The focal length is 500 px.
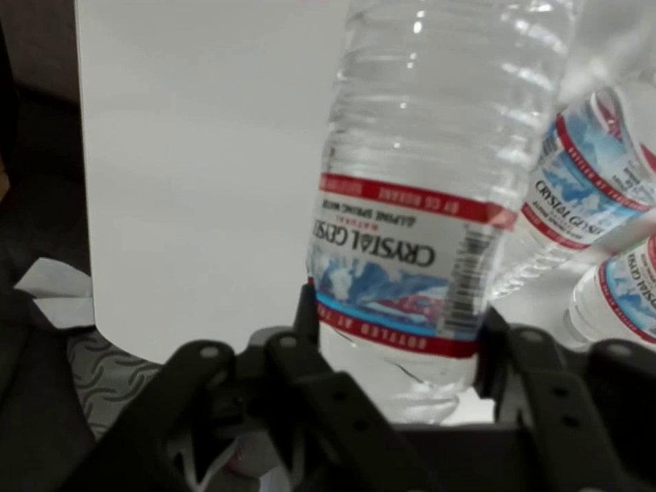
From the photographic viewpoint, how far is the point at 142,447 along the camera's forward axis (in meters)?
0.084

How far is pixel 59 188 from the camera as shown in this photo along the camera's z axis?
1219 mm

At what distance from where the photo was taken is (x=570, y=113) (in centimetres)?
24.0

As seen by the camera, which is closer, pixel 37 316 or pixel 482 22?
pixel 482 22

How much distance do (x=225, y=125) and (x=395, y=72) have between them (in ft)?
0.668

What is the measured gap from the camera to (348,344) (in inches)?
5.29

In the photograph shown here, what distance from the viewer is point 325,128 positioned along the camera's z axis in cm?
30.3

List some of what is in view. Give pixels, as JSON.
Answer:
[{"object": "clear plastic water bottle", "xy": [406, 232]}]

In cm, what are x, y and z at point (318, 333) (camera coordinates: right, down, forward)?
(-0.2, 2.2, 12.5)

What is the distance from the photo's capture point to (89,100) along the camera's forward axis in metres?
0.301

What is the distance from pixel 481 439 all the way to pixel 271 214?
0.975 ft

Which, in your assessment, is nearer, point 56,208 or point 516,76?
point 516,76

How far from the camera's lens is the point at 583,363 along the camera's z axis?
0.123 meters

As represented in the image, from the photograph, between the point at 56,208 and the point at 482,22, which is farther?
the point at 56,208

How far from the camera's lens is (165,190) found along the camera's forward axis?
36.5 cm

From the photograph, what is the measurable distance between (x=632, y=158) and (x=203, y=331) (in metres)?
0.450

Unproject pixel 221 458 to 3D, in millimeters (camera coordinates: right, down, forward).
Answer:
(-25, 49, 113)

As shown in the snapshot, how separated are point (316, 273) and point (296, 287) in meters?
0.319
